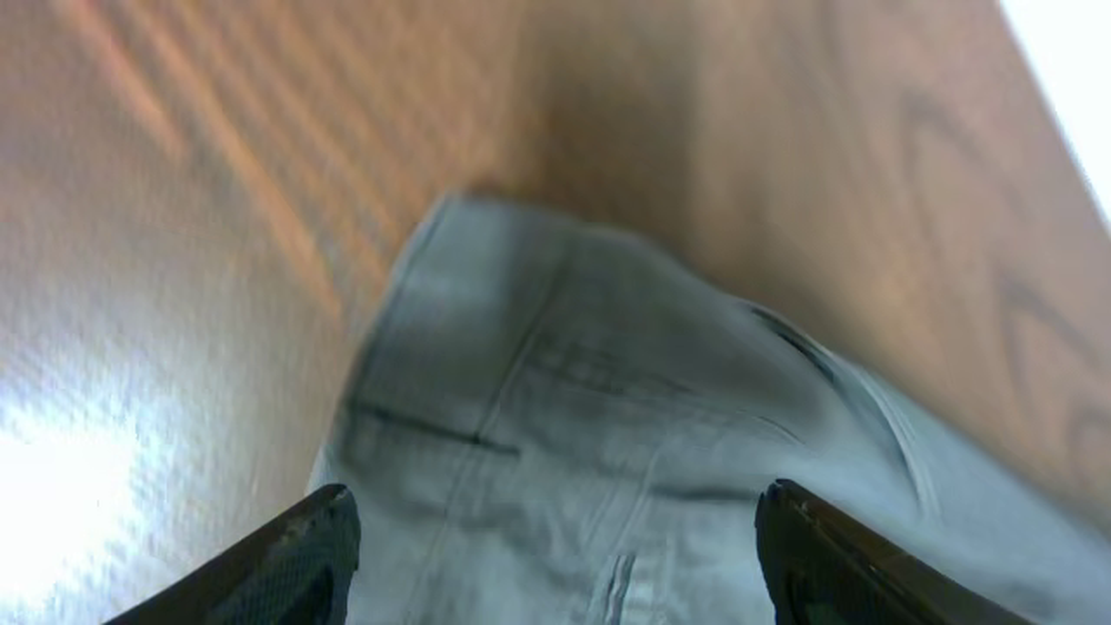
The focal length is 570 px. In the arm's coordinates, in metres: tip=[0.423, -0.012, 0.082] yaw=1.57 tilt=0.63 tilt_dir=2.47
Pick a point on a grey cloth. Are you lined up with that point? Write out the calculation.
Grey cloth: at (591, 400)
Going straight down, the gripper lands at: (436, 424)
Offset right in the picture: about 0.054 m
Offset up in the picture: about 0.006 m
Picture right, in the arm's axes = (cos(yaw), sin(yaw)) = (cos(1.57), sin(1.57)) = (0.001, 1.000)
Picture up, in the arm's axes = (-sin(yaw), cos(yaw)) = (-1.000, 0.001)
Move = offset right * picture right + offset up * picture up = 0.054 * (0.001, 1.000) + 0.006 * (-1.000, 0.001) = (-0.006, 0.054) m
Target = tip + move = (0.423, -0.012) + (-0.006, 0.054) = (0.417, 0.042) m
Length of the move = sqrt((-0.006)^2 + 0.054^2) = 0.054 m
Lined up (within 0.02 m)? 0.054 >= 0.02, so no
